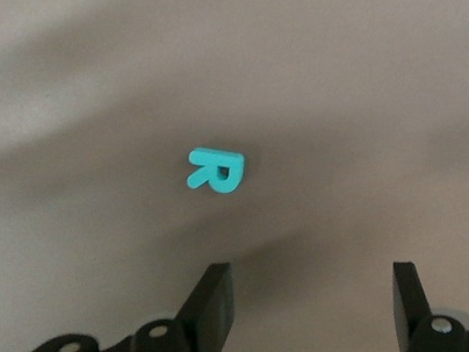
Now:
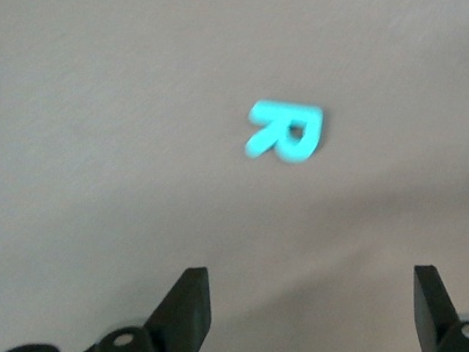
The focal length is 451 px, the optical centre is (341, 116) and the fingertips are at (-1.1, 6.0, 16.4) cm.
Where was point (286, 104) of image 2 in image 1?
[216, 152]
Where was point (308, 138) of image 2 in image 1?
[232, 177]
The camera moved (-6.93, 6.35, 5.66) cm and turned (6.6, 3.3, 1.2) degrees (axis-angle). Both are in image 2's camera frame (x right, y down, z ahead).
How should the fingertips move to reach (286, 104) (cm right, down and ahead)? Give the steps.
Match in image 1: (216, 152)
Lens distortion: small
Without the rotation = (216, 152) rotated by (-6.6, -3.3, -1.2) degrees = (187, 209)
Parallax in y = 209 - 104 = 105 px
Pixels from centre = 209 - 116 = 93 px
Depth = (focal length * move down - pixels from centre * move ahead) / parallax = (451 * 6.35 - 93 * 5.66) / 105 = (2863.85 - 526.38) / 105 = 2337.47 / 105 = 22.3 cm
Right of the camera = (x - centre x) * depth / focal length = (286 - 341) * 22.3 / 451 = -2.7 cm
Down from the camera = (y - centre y) * depth / focal length = (104 - 116) * 22.3 / 451 = -0.6 cm
From the fingertips = (right, down, depth) - fingertips = (-2.7, -0.6, 22.3) - (-1.1, 6.0, 16.4) = (-1.6, -6.6, 5.9) cm
Between the fingers? no
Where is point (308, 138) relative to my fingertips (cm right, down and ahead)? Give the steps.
Match in image 1: (232, 177)
Lens distortion: small
Without the rotation = (232, 177) rotated by (-6.6, -3.3, -1.2) degrees = (203, 235)
Parallax in x = 203 - 308 = -105 px
Pixels from centre = 203 - 341 = -138 px
Depth = (focal length * move right - pixels from centre * move ahead) / parallax = (451 * (-6.93) - (-138) * 5.66) / (-105) = (-3125.43 - (-781.08)) / (-105) = -2344.35 / (-105) = 22.3 cm
Right of the camera = (x - centre x) * depth / focal length = (308 - 341) * 22.3 / 451 = -1.6 cm
Down from the camera = (y - centre y) * depth / focal length = (138 - 116) * 22.3 / 451 = 1.1 cm
From the fingertips = (right, down, depth) - fingertips = (-1.6, 1.1, 22.3) - (-1.1, 6.0, 16.4) = (-0.5, -4.9, 5.9) cm
Between the fingers? no
